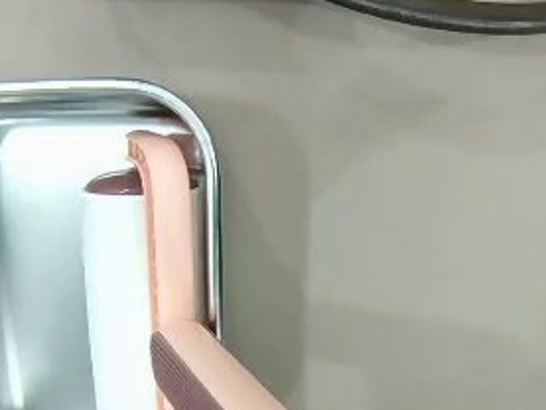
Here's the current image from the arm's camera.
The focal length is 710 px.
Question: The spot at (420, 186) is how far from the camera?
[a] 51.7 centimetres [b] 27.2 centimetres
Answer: b

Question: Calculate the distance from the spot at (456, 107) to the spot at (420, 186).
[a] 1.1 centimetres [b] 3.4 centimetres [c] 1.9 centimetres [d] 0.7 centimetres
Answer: b

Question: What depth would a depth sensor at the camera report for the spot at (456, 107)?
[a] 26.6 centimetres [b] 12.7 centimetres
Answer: a

